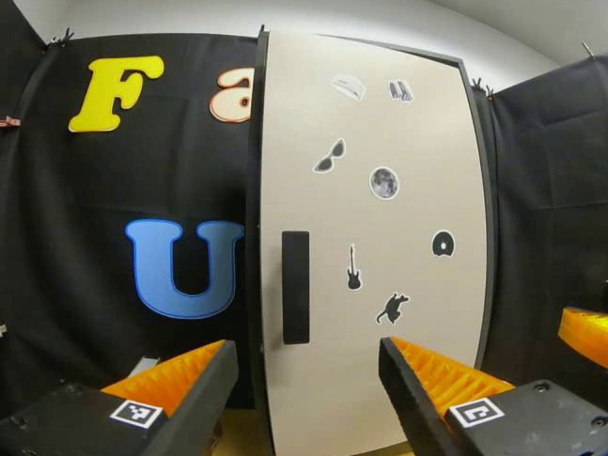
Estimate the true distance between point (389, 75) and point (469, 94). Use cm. approx 16.3 centimeters
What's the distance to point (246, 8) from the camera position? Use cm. The depth is 90.3 centimeters.
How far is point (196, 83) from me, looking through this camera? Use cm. 80.1 centimeters.
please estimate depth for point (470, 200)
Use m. It's 0.398 meters away.
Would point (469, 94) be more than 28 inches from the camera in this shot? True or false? False.
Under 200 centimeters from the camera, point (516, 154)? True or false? True.
